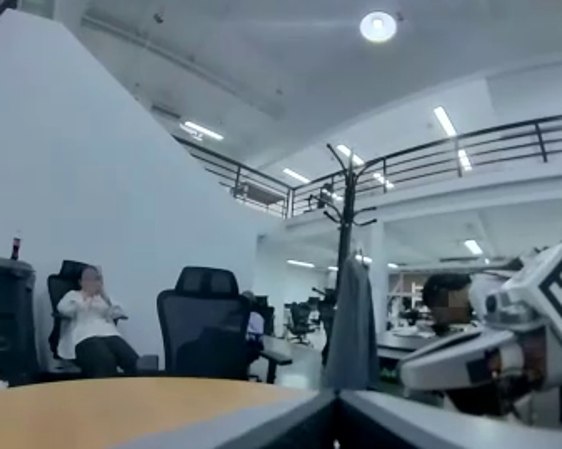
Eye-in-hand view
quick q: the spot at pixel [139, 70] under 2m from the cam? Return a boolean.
false
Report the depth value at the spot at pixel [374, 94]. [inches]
158.7in
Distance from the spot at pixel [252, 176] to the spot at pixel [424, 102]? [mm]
3621mm
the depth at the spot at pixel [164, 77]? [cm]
480.9cm
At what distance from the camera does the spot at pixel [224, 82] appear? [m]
4.763m
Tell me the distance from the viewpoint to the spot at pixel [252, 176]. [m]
5.208m
